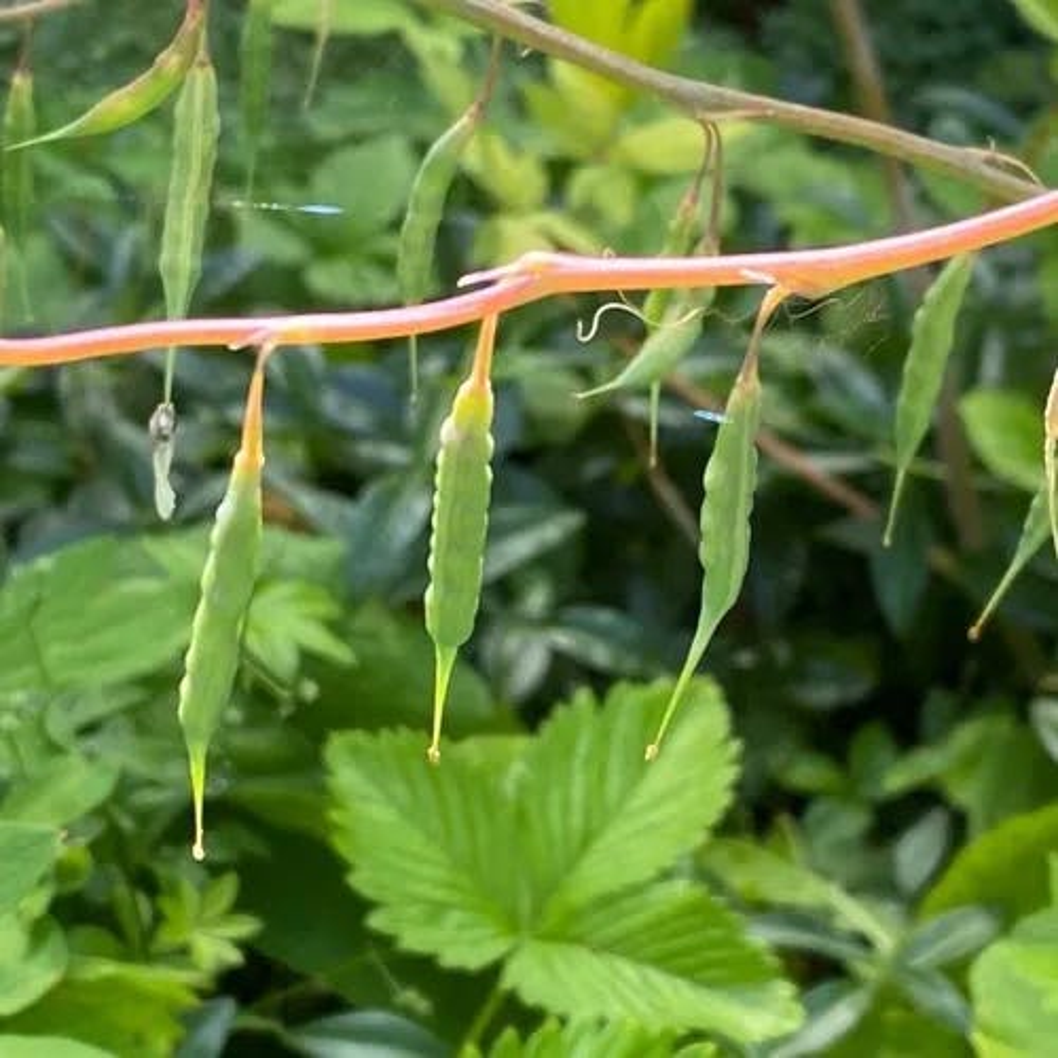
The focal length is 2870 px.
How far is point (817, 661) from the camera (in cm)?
43.6
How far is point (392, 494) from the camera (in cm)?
40.7
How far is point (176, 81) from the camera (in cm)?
27.3
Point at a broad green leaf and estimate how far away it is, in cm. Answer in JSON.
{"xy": [523, 817], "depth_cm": 33.7}
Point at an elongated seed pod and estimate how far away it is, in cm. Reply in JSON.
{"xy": [225, 599], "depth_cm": 23.9}
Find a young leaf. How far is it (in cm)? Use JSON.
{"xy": [657, 968], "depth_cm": 32.0}
